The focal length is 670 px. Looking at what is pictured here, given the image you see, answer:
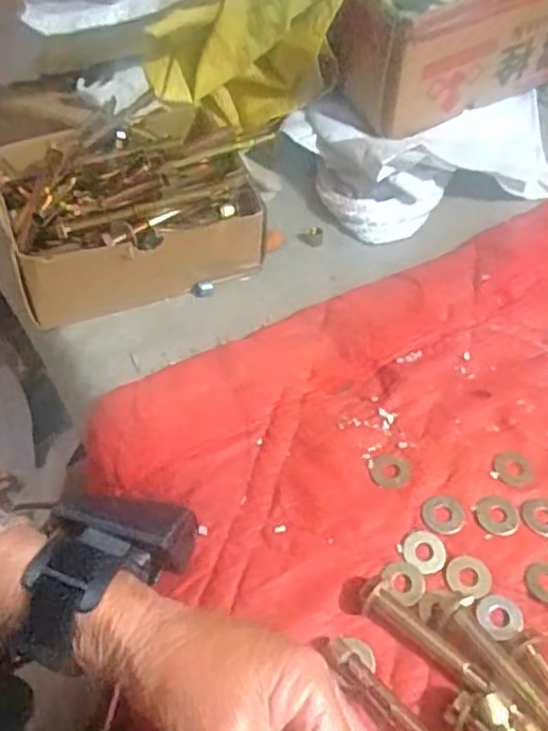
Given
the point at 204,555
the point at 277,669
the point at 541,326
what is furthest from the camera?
the point at 541,326

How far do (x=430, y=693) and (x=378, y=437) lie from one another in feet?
0.50

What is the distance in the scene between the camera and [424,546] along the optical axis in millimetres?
386

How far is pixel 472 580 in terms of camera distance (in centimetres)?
37.6

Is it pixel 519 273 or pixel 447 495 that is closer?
pixel 447 495

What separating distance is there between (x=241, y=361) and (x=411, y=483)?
14.0 centimetres

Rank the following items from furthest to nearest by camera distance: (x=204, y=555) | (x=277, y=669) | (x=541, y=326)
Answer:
(x=541, y=326) > (x=204, y=555) > (x=277, y=669)

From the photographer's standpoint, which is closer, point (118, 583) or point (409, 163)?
point (118, 583)

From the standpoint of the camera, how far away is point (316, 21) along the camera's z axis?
0.54m

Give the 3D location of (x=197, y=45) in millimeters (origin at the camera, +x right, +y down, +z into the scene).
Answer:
(-61, -254, 538)

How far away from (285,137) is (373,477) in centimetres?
32.0

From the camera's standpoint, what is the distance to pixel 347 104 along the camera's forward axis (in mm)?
590

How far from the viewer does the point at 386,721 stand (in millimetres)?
323

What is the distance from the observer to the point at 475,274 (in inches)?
20.16

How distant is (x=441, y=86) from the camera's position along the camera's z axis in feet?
1.85

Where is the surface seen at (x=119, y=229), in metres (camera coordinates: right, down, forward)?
(-0.108, -0.095, 0.469)

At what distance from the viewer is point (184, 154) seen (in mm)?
499

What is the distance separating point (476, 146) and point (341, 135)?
0.13m

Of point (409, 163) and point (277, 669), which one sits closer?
point (277, 669)

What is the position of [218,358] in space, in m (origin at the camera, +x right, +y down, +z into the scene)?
(-0.038, -0.005, 0.467)

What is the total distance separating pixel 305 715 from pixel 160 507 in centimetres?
11.9

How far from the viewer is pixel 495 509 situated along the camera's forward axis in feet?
1.31

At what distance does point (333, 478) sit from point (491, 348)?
6.13 inches
